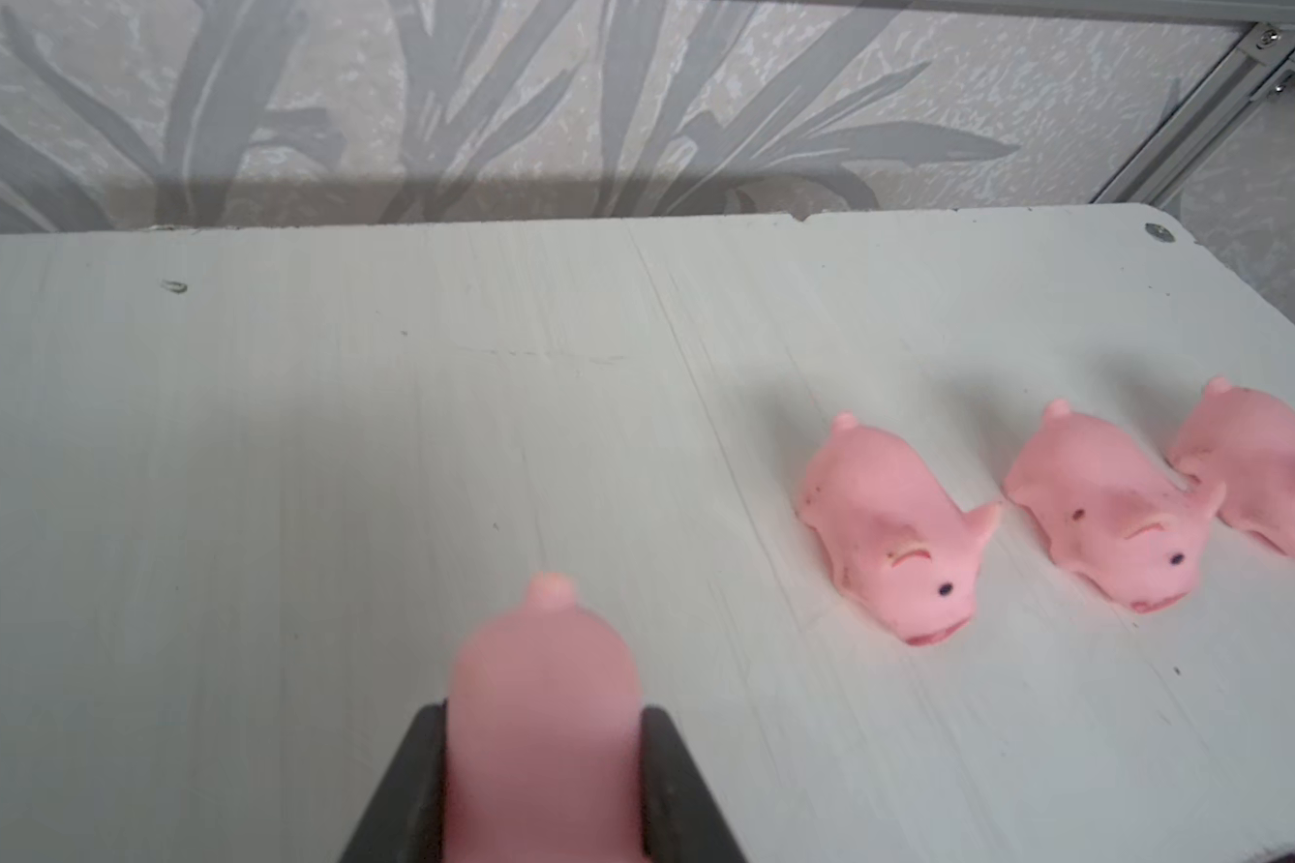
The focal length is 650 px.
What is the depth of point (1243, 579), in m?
0.180
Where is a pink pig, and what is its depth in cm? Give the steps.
Position in the image: (903, 549)
Edges: (852, 598), (931, 474)
Size in the image = √((931 - 852)² + (598 - 474)²) = 147 px
Physical size ≈ 3.2 cm
Distance = focal length · physical size / size in the image = 650 · 3.2 / 147 = 14.1 cm
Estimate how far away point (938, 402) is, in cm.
20.3
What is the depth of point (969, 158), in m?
0.539
